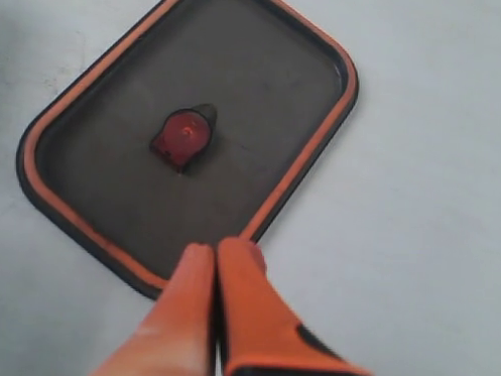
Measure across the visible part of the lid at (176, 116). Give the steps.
Real size ≈ 15.8 cm
Edge pixels: (104, 53), (281, 208)
Size in pixels = √((281 - 104)² + (208 - 53)²) = 235 px
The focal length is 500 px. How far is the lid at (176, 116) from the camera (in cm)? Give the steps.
Depth = focal length · real size / size in pixels = 500 · 15.8 / 235 = 33.6 cm
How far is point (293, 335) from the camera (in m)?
0.08
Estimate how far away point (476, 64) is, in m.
0.41
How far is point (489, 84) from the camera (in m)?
0.40
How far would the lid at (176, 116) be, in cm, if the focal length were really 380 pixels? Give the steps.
Depth = focal length · real size / size in pixels = 380 · 15.8 / 235 = 25.5 cm
